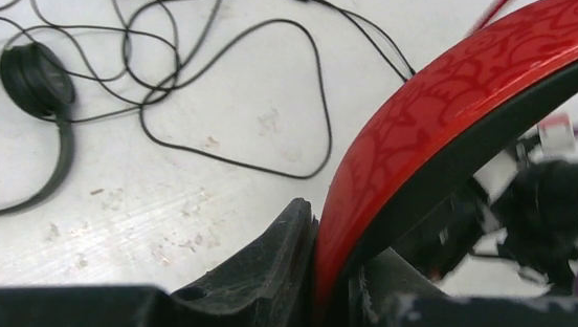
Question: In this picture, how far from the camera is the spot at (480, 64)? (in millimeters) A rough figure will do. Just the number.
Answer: 79

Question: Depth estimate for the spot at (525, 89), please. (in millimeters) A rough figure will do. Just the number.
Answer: 71

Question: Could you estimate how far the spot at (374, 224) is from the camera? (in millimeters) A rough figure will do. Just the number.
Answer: 84

